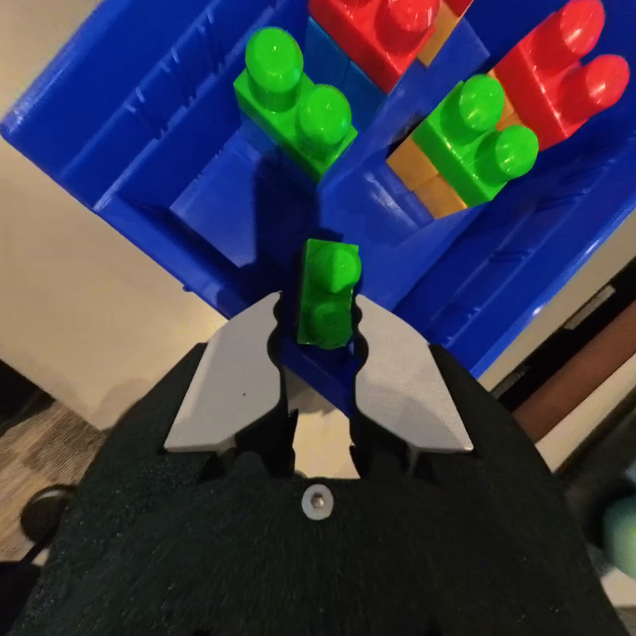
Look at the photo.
- measured depth of pixel (555, 264): 5.6 in
- camera depth of pixel (163, 110): 5.3 in
- relative depth pixel (526, 17) wrt pixel (260, 314): 2.8 in
- foreground pick, pixel (313, 448) vs pixel (282, 229): pixel (282, 229)
- depth to pixel (563, 153): 7.7 in
- spatial distance pixel (282, 229) to pixel (260, 314): 4.7 in
